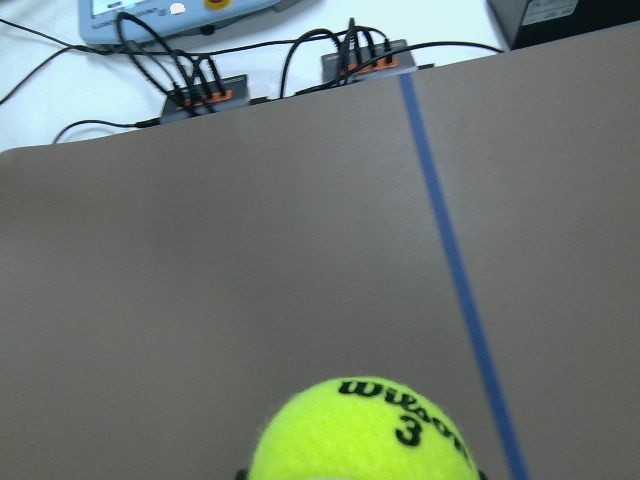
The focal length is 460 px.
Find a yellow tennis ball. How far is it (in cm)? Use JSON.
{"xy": [358, 427], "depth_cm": 12.2}
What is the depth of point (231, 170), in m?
0.40
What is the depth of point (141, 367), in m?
0.36
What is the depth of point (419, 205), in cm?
35.5
